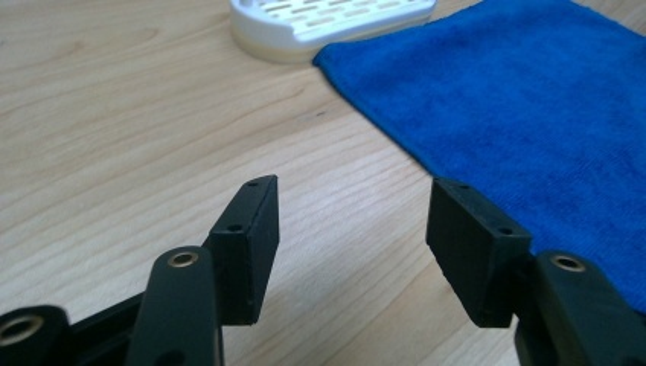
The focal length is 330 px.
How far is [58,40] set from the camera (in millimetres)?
190

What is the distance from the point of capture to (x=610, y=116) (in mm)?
209

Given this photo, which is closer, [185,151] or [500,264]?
[500,264]

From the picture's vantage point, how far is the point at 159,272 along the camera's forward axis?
0.210 ft

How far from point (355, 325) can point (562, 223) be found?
113 millimetres

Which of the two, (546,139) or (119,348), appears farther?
(546,139)

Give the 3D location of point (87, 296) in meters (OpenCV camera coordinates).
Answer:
(-0.081, 0.040, 0.114)

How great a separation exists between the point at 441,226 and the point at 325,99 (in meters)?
0.118

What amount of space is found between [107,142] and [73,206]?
0.035 meters

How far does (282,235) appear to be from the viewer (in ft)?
0.448

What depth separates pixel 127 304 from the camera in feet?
0.216

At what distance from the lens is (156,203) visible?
13.7 cm

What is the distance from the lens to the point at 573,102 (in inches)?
8.41

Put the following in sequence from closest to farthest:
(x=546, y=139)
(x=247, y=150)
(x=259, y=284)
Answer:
(x=259, y=284)
(x=247, y=150)
(x=546, y=139)

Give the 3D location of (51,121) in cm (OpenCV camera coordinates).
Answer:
(-12.8, -2.9, 15.4)

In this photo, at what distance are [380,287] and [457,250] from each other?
0.174 feet

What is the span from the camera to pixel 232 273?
7.4cm

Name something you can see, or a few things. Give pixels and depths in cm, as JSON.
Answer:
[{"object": "rack", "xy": [328, 23], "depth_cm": 21.1}, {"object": "cloth", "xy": [526, 115], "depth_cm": 19.9}]
